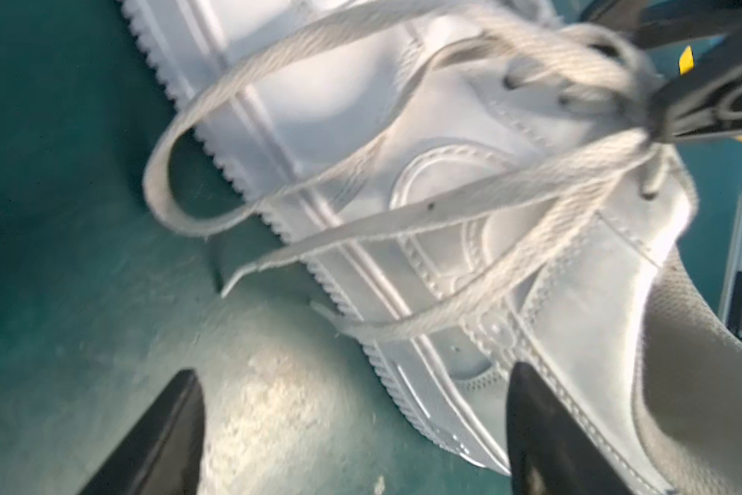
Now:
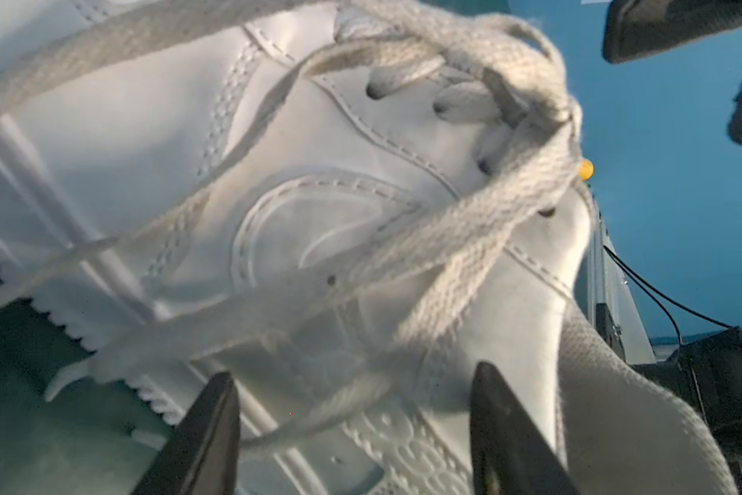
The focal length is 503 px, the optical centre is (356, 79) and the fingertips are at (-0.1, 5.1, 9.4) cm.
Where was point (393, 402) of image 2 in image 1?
[502, 316]
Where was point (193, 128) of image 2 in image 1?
[371, 98]
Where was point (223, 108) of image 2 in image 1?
[400, 79]
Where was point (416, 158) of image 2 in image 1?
[539, 140]
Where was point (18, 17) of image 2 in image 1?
[259, 19]
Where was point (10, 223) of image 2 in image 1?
[247, 155]
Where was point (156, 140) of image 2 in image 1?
[343, 106]
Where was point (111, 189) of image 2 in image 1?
[312, 138]
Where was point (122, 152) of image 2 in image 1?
[320, 113]
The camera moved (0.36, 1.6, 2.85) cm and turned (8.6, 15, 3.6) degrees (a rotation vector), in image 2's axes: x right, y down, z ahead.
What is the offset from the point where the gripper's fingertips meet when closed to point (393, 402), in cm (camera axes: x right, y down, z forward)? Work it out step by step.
In image 1: (502, 316)
Lens distortion: small
With the camera's turn undone = (502, 316) rotated by (-8.6, -15, -3.6) degrees = (390, 396)
Parallax in y = 396 - 402 = -6 px, too small to triangulate
Estimated depth ~ 9.4 cm
Right of the camera ~ 0.7 cm
Down from the camera ~ 5.6 cm
From the fingertips = (right, down, depth) - fingertips = (0.7, 5.6, 9.4) - (-0.1, 5.1, 9.4) = (0.8, 0.5, 0.0) cm
Would closing now pinch that exact spot? yes
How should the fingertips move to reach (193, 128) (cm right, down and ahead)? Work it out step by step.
In image 1: (371, 98)
Lens distortion: small
With the camera's turn undone = (371, 98) rotated by (-8.6, -15, -3.6) degrees = (240, 180)
Parallax in y = 180 - 128 = 52 px
Pixels from centre = 180 - 79 = 101 px
Depth = (focal length * move down - pixels from centre * move ahead) / parallax = (503 * 1.6 - 101 * 2.85) / 52 = (804.8 - 287.85) / 52 = 516.95 / 52 = 9.9 cm
Right of the camera = (x - centre x) * depth / focal length = (193 - 356) * 9.9 / 503 = -3.2 cm
Down from the camera = (y - centre y) * depth / focal length = (128 - 79) * 9.9 / 503 = 1.0 cm
From the fingertips = (right, down, depth) - fingertips = (-3.2, 1.0, 9.9) - (-0.1, 5.1, 9.4) = (-3.1, -4.1, 0.5) cm
Would closing now pinch that exact spot? no
